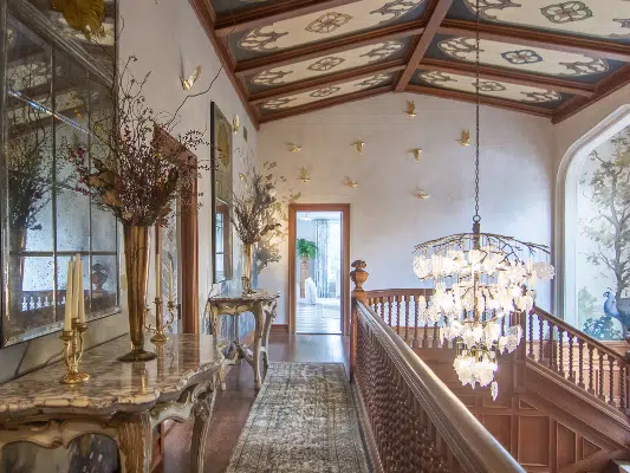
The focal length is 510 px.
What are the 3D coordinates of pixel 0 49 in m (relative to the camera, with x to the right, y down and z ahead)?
(-1.11, -0.66, 1.75)

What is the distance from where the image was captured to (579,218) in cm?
914

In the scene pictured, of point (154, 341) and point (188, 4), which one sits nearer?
point (154, 341)

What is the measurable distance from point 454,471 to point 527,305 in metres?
4.26

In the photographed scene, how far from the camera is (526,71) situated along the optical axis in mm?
7890

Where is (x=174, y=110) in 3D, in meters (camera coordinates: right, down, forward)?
(-1.16, -1.04, 4.15)

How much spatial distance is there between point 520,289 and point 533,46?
322cm

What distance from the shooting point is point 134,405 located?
5.18ft

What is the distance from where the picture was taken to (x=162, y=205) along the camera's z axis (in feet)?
7.15

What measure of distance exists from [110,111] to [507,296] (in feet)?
13.7

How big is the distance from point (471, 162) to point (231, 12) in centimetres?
585

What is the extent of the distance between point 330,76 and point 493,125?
11.5 feet

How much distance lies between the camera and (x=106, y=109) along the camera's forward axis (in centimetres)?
276

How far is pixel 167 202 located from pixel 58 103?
65 cm

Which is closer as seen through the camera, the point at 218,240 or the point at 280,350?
the point at 218,240

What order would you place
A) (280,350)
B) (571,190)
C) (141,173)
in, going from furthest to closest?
1. (571,190)
2. (280,350)
3. (141,173)

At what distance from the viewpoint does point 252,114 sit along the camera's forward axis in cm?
882

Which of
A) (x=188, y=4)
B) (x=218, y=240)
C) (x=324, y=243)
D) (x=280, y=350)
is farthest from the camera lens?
(x=324, y=243)

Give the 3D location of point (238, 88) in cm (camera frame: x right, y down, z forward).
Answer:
(-112, -215, 730)

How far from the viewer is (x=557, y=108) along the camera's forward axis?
9271 mm

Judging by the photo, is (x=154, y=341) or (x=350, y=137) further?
(x=350, y=137)

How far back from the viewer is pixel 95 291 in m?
2.58

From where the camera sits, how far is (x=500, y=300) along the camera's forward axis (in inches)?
209
